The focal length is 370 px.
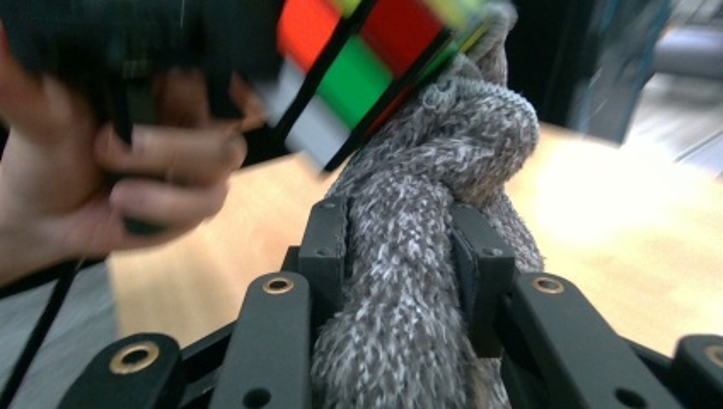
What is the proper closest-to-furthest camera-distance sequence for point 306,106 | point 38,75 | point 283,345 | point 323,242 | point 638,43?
point 283,345
point 323,242
point 306,106
point 38,75
point 638,43

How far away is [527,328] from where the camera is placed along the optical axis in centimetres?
6.4

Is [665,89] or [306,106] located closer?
[306,106]

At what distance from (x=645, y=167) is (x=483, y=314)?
1.620ft

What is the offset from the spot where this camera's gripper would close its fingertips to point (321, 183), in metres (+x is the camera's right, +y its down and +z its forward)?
(-0.056, -0.032, 0.341)

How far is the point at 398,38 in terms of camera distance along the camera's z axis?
8.1 cm

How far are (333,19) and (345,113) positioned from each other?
0.071 ft

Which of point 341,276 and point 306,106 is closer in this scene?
point 341,276

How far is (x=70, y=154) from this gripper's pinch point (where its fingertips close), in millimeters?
140

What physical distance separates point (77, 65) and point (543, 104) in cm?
144.1

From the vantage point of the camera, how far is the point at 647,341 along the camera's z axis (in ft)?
0.778

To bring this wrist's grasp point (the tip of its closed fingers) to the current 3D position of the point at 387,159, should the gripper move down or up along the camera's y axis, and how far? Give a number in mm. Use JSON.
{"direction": "up", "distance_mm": 18}

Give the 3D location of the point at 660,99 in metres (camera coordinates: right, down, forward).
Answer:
(2.152, -0.749, 2.634)

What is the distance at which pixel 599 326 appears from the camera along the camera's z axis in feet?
0.197

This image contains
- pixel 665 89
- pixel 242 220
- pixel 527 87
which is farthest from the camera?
pixel 665 89

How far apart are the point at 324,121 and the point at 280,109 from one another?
1.3cm

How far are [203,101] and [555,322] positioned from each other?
0.574 ft

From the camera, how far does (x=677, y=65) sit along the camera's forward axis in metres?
2.323

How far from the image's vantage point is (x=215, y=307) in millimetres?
282

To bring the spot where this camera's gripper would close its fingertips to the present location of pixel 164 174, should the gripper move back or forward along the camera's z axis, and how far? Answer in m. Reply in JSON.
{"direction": "forward", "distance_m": 0.057}

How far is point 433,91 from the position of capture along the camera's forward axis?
3.81 inches

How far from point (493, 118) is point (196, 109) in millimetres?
146

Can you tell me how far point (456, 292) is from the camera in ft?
0.247

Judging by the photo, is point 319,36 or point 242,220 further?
point 242,220

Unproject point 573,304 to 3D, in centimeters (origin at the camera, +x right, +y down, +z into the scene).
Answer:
(3.8, 1.8, 6.6)

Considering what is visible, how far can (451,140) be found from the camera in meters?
0.095

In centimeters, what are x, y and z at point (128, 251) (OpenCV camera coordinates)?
(-12.4, 2.5, 19.8)
